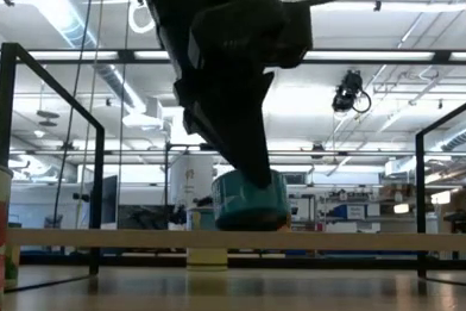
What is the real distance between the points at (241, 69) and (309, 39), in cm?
6.7
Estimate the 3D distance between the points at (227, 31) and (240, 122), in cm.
8.1
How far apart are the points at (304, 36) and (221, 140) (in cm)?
9.9
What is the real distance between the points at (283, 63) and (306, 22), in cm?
4.7
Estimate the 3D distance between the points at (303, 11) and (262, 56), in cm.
4.6
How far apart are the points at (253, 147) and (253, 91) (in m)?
0.039
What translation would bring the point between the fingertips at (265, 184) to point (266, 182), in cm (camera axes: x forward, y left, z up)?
-0.9, 0.0, 0.0
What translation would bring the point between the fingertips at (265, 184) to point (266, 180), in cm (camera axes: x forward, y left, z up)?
-0.9, 0.0, 0.2
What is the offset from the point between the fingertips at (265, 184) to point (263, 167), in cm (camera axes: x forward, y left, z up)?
-1.2, 0.3, 1.2
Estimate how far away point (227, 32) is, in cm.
20.5
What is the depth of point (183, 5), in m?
0.271
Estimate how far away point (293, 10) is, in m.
0.286
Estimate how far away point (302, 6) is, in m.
0.288
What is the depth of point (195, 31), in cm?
20.3
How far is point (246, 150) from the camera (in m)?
0.281
